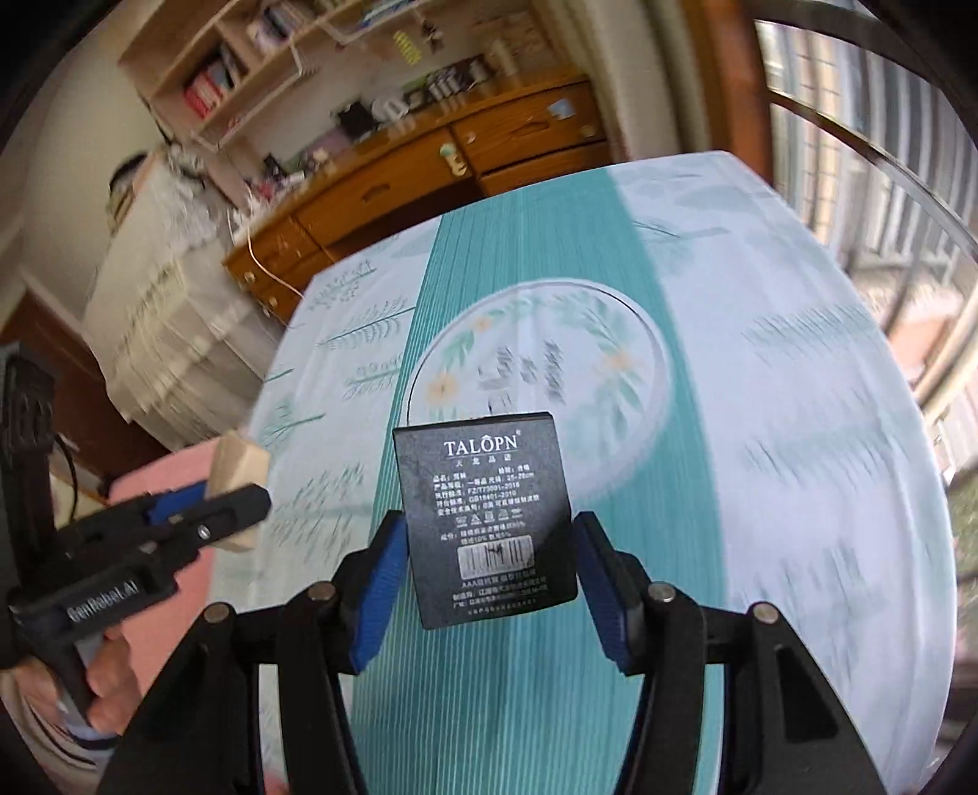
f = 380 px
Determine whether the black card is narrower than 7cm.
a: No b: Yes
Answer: b: Yes
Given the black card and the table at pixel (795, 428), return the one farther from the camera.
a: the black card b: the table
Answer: b: the table
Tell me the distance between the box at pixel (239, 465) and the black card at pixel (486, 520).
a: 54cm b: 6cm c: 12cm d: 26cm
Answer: c: 12cm
